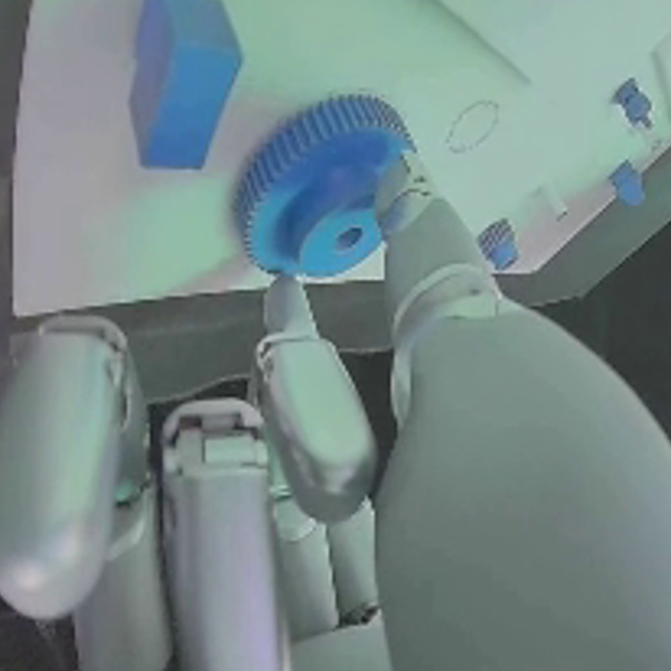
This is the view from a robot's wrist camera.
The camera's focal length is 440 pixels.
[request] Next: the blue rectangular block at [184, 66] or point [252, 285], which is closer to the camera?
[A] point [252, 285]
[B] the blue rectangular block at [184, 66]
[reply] B
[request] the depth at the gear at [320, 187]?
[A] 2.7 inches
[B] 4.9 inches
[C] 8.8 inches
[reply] B
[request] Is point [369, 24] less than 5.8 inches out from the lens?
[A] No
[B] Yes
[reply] B
